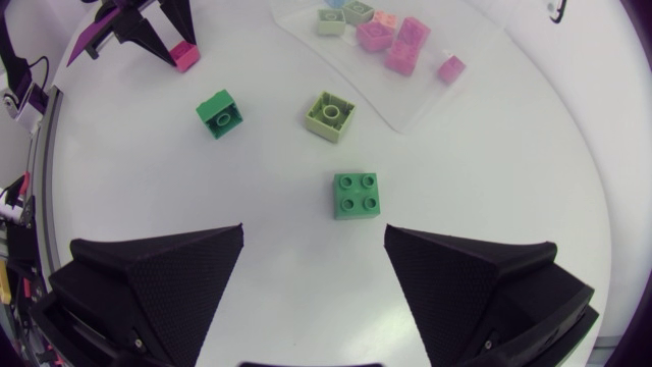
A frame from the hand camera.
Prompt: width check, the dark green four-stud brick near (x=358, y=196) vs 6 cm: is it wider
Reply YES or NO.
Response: NO

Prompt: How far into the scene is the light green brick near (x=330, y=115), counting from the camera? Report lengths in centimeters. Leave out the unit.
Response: 19.4

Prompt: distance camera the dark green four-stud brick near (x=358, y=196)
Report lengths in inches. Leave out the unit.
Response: 6.4

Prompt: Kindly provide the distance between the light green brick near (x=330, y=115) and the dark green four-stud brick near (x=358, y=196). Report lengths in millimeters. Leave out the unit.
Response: 74

